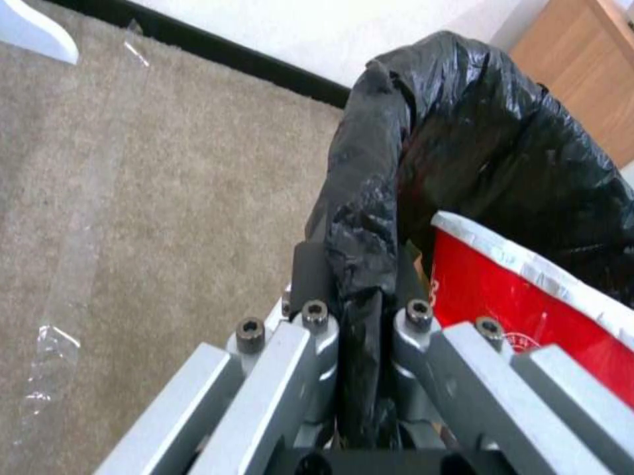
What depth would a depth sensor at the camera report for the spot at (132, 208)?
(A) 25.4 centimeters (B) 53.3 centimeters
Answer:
B
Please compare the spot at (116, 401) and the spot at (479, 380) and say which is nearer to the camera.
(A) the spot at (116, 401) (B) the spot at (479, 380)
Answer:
B
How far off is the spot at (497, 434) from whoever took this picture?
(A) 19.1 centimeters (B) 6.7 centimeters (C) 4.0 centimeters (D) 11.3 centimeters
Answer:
B
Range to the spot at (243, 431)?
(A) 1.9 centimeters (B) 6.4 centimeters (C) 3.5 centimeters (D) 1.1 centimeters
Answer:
B
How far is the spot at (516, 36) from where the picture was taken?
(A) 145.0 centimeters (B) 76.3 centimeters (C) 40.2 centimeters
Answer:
B
